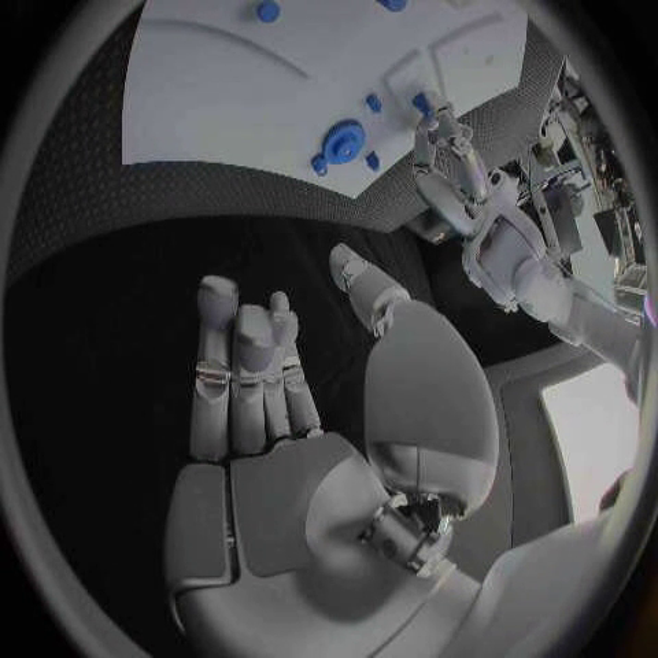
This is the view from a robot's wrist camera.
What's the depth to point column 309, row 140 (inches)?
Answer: 7.3 inches
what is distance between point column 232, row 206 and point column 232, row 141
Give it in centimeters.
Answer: 10.0 centimeters
